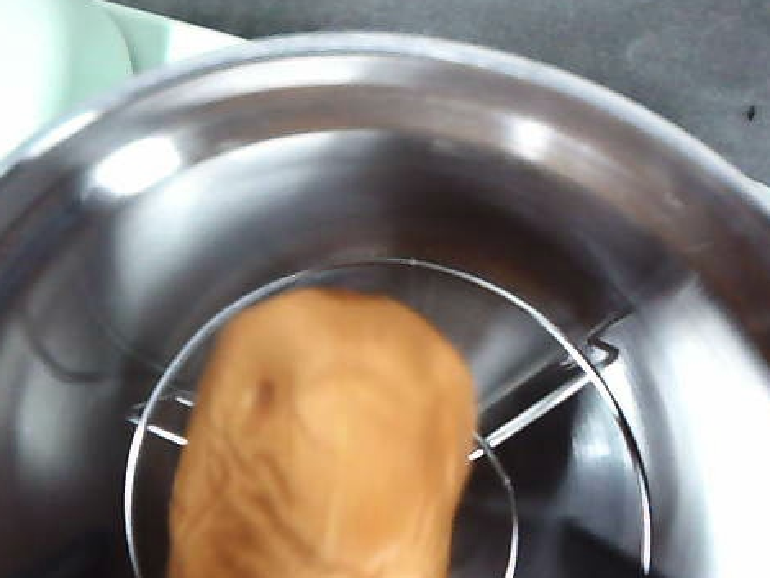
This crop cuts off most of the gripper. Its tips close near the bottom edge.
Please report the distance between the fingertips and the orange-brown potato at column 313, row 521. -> 0.019 metres
